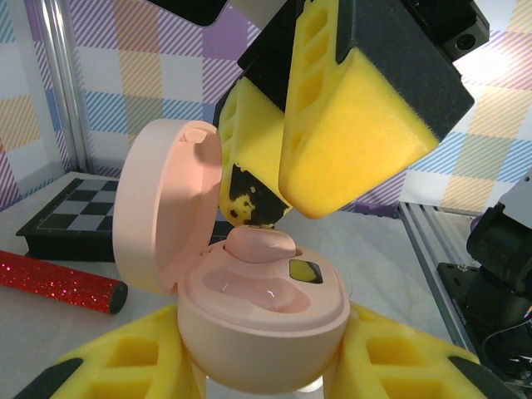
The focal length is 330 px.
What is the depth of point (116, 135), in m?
0.74
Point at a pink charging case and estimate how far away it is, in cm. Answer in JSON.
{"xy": [272, 336], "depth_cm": 5.6}
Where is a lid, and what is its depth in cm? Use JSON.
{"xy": [143, 245], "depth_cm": 6.6}
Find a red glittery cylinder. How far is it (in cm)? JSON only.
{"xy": [80, 288], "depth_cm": 37.4}
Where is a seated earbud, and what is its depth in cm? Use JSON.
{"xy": [252, 244], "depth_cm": 8.6}
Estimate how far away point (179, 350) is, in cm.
6.4
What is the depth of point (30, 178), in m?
0.65
